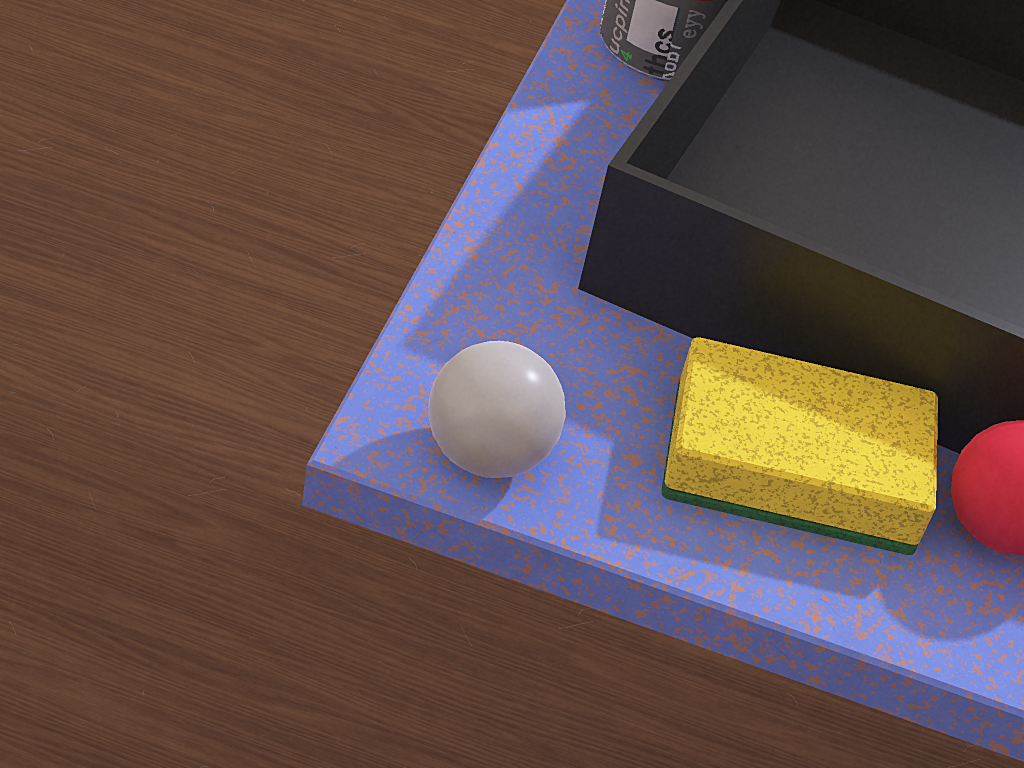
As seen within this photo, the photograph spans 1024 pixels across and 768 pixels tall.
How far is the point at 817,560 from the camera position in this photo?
0.814 metres

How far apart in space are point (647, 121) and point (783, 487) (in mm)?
185

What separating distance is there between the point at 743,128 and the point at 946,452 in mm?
226

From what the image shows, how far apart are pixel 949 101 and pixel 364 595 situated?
862 millimetres

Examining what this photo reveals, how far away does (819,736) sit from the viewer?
5.649 ft

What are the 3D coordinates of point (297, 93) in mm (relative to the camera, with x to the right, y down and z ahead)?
(-246, -333, 2236)

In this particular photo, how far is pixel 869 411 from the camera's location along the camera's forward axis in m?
0.835

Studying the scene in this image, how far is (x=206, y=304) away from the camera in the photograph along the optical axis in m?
1.978

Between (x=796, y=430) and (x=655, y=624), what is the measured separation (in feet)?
0.331

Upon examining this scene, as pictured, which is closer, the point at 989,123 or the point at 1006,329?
the point at 1006,329

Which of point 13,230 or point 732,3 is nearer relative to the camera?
point 732,3

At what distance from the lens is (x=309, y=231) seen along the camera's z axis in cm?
207.7

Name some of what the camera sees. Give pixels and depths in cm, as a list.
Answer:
- sponge (803,446): 81.5 cm

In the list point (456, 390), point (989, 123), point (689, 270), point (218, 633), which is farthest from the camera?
point (218, 633)

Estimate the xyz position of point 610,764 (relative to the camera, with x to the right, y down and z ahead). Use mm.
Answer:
(84, 325, 1668)

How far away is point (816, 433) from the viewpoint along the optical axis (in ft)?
2.694

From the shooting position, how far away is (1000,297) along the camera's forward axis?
946 millimetres

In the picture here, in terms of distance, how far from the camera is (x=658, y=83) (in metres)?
1.029
